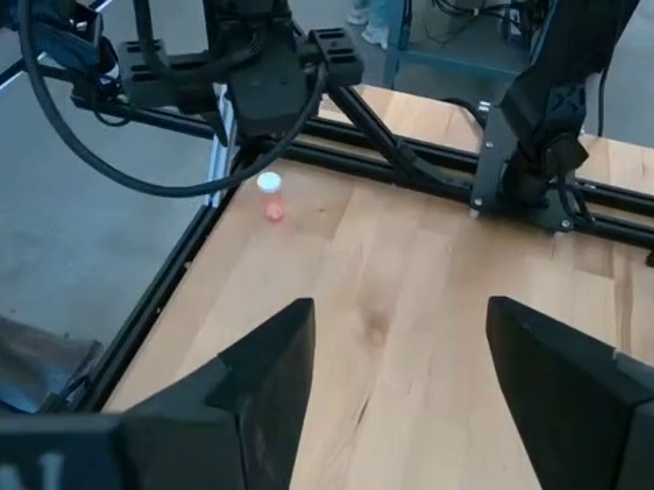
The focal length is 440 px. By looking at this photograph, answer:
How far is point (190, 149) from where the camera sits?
5.632 feet

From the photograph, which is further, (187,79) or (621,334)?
(621,334)

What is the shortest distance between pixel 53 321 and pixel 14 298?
0.17 meters

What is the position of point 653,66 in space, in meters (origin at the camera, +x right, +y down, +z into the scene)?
(1.571, -0.864, 1.939)

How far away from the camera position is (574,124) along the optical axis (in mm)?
423

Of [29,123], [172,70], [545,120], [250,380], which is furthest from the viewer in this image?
[29,123]

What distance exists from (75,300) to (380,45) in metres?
1.71

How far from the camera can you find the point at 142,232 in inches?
61.29

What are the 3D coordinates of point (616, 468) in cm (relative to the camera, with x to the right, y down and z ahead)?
(4.2, 3.3, 6.0)

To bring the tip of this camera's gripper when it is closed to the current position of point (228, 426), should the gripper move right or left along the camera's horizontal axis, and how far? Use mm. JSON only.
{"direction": "left", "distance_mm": 34}

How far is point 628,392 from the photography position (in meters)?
0.06

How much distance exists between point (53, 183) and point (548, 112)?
69.76 inches

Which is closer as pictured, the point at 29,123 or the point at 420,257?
the point at 420,257

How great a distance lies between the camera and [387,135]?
1.726 feet

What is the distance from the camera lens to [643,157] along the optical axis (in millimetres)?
590

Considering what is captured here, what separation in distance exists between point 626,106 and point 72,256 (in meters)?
2.24

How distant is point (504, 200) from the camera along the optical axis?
524 millimetres

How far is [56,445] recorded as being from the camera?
37 mm

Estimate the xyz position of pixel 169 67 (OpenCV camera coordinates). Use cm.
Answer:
(-11.0, -12.6, 32.0)

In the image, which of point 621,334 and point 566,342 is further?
point 621,334

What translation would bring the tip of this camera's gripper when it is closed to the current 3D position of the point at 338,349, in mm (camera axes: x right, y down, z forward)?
(-8, 90, 347)

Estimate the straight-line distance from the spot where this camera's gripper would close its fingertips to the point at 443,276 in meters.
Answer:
0.41

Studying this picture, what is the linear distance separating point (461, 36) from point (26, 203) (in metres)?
1.97

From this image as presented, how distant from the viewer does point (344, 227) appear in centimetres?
54.3

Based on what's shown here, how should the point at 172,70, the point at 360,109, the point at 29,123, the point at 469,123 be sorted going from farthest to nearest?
the point at 29,123, the point at 469,123, the point at 360,109, the point at 172,70

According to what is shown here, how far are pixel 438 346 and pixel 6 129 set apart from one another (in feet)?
6.85

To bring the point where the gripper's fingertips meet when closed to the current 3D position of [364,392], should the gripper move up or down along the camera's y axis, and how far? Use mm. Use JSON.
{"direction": "down", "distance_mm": 126}
